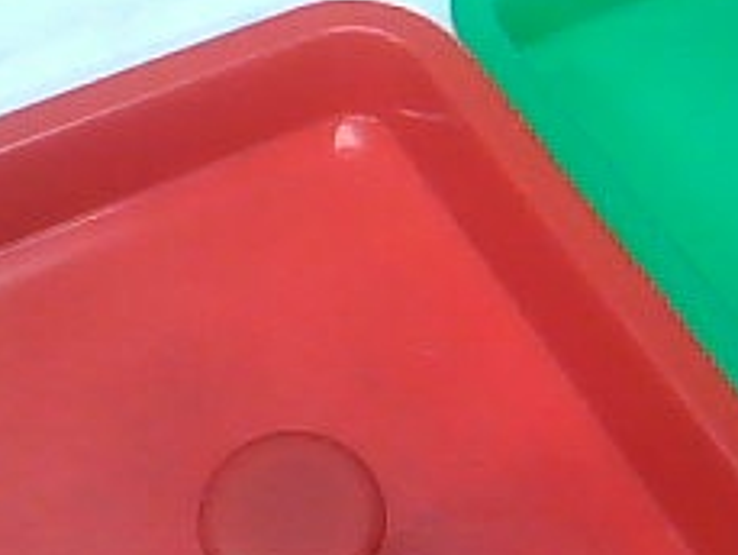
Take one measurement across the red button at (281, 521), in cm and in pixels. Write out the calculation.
Physical span: about 3.7 cm
Edges: (201, 521), (385, 521)
Apparent span = 385 - 201 = 184 px
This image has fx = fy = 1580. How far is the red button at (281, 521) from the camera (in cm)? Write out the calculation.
Depth = focal length * physical span / apparent span = 1580 * 3.7 / 184 = 31.8 cm
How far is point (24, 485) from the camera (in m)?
0.40
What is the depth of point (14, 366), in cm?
42.5
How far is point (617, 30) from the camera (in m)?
0.52
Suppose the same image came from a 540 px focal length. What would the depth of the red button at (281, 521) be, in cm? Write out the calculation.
Depth = focal length * physical span / apparent span = 540 * 3.7 / 184 = 10.9 cm
